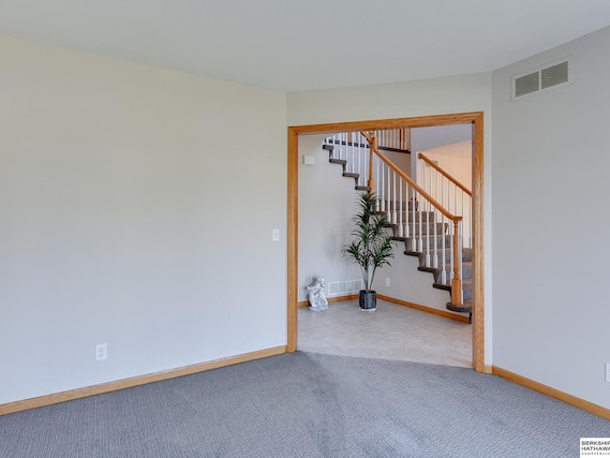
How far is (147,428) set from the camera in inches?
88.1

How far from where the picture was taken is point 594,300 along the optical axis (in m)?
2.34

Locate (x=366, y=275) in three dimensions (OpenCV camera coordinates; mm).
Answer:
(904, 680, 5342)

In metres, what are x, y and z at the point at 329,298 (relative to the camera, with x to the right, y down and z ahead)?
(0.39, 1.09, 5.66)

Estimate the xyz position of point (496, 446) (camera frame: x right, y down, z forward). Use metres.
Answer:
(1.07, 1.21, 2.00)

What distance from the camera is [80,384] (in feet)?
8.71

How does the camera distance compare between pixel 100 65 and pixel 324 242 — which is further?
pixel 324 242

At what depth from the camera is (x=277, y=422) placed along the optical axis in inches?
89.8

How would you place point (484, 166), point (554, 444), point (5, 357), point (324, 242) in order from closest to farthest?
point (554, 444), point (5, 357), point (484, 166), point (324, 242)

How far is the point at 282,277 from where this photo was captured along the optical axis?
353cm

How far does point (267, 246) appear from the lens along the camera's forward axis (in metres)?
3.45

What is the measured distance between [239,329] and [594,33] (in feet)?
11.2

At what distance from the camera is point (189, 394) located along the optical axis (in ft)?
8.78

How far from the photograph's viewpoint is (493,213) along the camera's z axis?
2984mm

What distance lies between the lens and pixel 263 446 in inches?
80.2

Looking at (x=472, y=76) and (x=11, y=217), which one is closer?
(x=11, y=217)

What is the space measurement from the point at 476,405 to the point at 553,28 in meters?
2.51

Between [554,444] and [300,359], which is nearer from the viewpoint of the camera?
[554,444]

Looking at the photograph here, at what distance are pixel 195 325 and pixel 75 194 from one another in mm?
1358

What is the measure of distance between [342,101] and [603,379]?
2.87 meters

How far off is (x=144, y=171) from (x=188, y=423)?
6.04ft

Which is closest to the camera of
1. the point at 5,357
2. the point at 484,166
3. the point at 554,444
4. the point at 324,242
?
the point at 554,444

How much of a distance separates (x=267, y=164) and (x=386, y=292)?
319 cm
